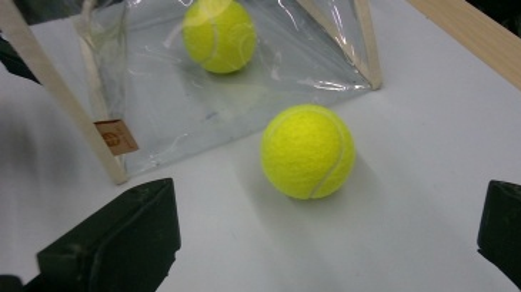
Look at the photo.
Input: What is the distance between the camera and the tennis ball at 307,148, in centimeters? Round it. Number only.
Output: 19
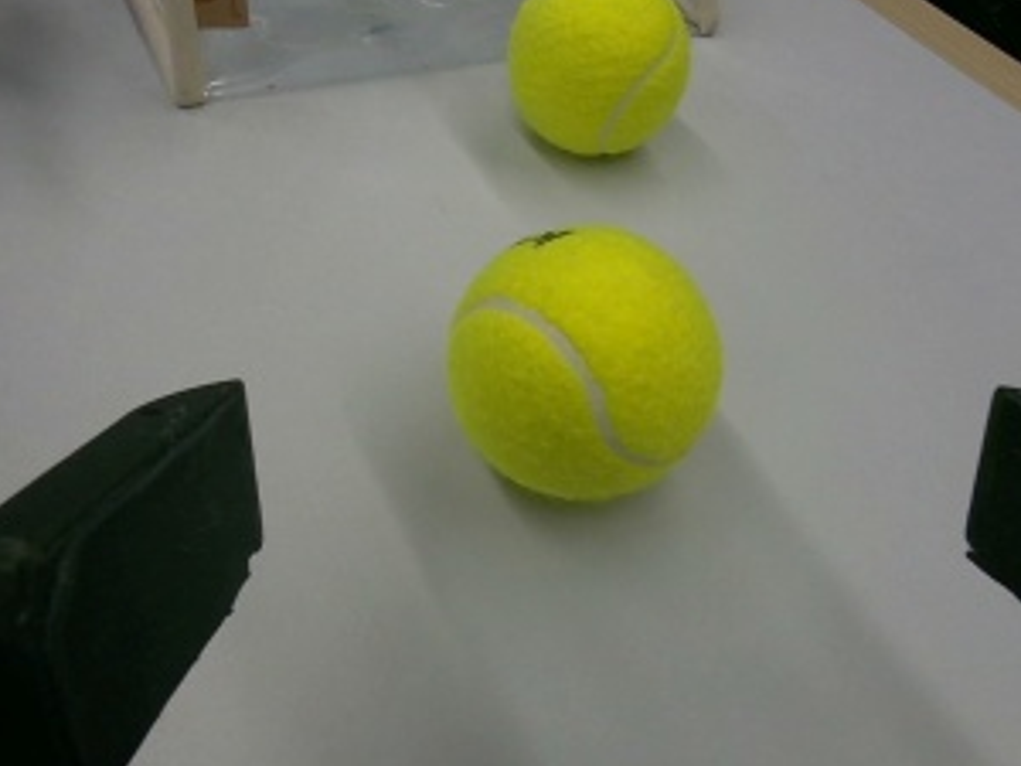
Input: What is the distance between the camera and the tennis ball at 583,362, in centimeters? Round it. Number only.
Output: 15
